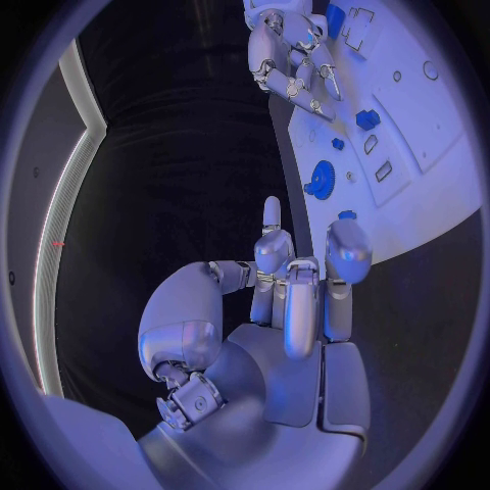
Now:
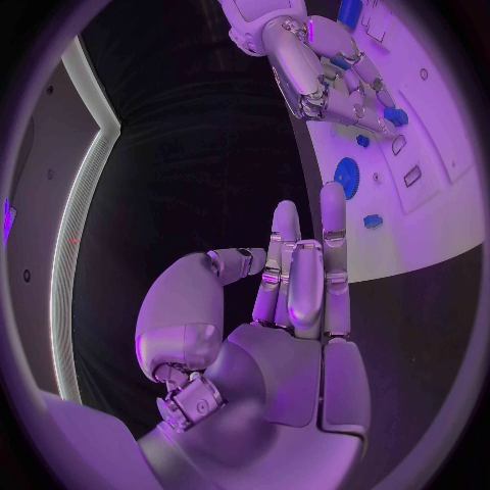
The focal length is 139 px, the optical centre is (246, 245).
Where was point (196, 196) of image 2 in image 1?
[181, 200]
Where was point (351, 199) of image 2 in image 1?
[327, 199]
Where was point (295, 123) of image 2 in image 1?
[278, 130]
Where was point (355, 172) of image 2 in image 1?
[331, 173]
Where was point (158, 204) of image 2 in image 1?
[143, 208]
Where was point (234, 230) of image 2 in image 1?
[218, 234]
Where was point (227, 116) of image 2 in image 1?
[213, 122]
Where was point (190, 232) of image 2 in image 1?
[174, 236]
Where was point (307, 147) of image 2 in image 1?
[289, 153]
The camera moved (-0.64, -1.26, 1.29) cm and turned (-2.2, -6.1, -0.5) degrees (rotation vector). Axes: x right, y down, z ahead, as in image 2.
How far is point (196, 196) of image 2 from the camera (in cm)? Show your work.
Same point in image 1: (181, 200)
Lens distortion: too large to triangulate
Depth ≈ 75.4 cm
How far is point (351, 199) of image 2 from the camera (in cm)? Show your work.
Same point in image 1: (327, 199)
Lens distortion: too large to triangulate
Depth ≈ 19.0 cm
